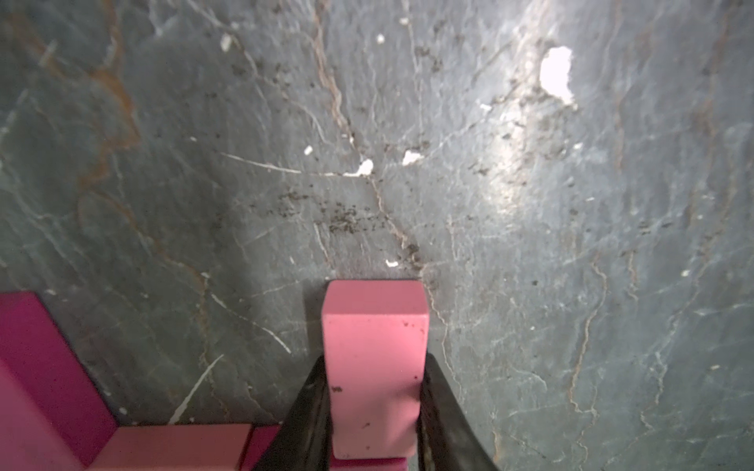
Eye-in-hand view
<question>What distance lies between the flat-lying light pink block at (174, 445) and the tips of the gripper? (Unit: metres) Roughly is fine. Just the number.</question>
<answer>0.08</answer>
